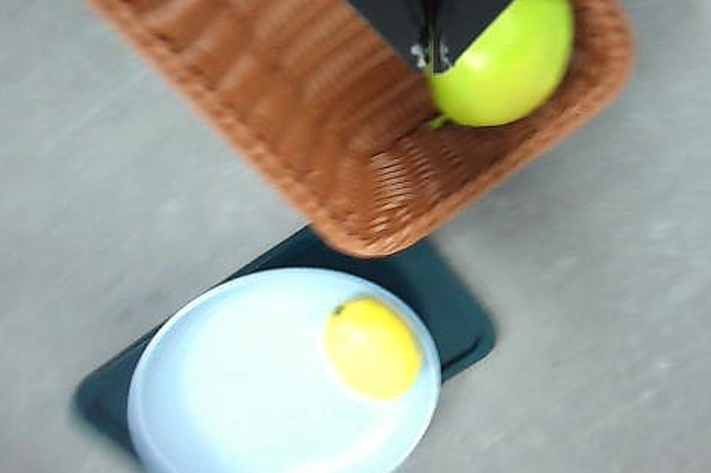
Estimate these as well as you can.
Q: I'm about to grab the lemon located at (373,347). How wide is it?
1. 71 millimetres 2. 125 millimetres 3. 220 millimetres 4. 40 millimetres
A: 1. 71 millimetres
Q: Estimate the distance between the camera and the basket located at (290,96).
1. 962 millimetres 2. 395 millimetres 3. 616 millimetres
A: 2. 395 millimetres
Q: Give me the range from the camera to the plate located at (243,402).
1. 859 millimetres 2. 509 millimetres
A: 2. 509 millimetres
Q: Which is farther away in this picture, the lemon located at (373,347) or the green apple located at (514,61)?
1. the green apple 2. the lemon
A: 2. the lemon
